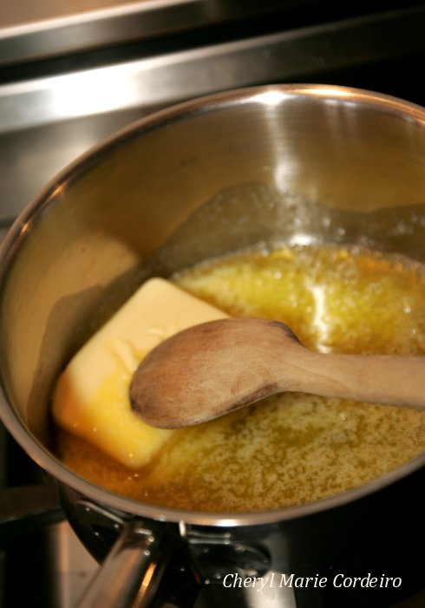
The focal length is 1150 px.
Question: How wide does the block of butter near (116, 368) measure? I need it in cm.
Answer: Probably around 4.4 centimeters.

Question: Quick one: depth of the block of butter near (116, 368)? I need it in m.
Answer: Roughly 0.406 meters.

